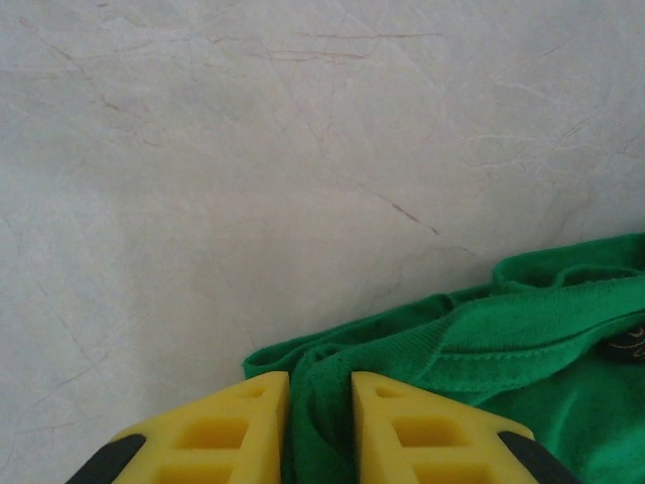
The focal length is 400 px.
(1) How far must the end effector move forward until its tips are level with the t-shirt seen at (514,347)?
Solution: 0.5 centimetres
